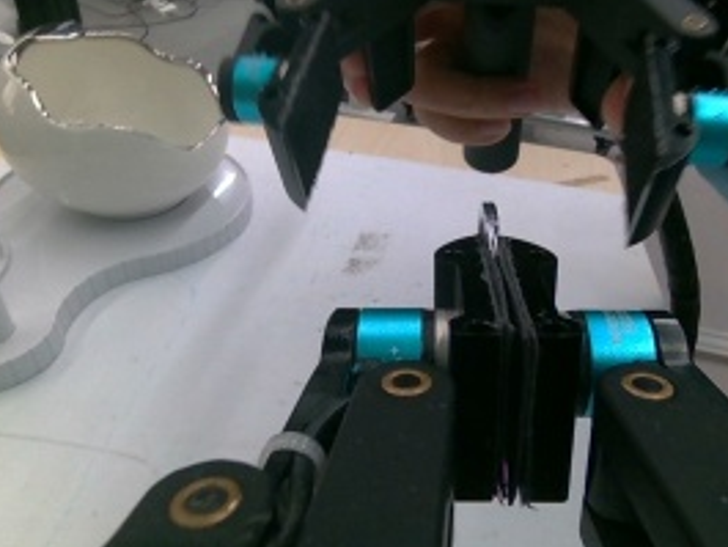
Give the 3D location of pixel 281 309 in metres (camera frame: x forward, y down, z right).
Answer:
(0.370, 0.021, -0.049)

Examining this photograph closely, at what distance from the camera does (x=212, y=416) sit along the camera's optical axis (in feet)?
0.993

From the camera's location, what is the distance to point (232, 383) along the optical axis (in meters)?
0.320

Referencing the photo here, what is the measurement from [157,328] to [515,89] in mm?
242

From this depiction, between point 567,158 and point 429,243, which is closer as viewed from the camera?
point 429,243

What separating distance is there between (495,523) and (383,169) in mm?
334

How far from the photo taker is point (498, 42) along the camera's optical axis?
19.0 centimetres

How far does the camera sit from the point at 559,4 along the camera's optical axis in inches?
6.64

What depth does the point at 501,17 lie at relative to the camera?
18.5 centimetres

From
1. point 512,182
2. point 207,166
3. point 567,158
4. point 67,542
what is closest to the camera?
point 67,542

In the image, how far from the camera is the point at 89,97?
0.419 meters

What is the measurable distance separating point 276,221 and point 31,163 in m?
0.155

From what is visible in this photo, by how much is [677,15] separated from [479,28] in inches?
2.68

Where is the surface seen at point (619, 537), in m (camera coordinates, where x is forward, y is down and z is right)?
(0.068, 0.031, 0.030)

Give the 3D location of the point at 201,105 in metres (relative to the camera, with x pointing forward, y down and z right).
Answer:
(0.425, -0.117, -0.111)

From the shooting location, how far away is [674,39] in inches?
5.21

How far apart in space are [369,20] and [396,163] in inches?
15.10

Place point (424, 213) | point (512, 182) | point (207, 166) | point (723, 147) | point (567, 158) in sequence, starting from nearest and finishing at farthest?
point (723, 147) → point (207, 166) → point (424, 213) → point (512, 182) → point (567, 158)

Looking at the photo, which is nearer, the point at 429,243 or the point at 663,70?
the point at 663,70

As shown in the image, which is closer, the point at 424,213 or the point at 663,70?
the point at 663,70

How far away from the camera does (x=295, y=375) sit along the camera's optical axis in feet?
1.075

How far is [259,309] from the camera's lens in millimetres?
369

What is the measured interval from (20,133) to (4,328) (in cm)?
10.7
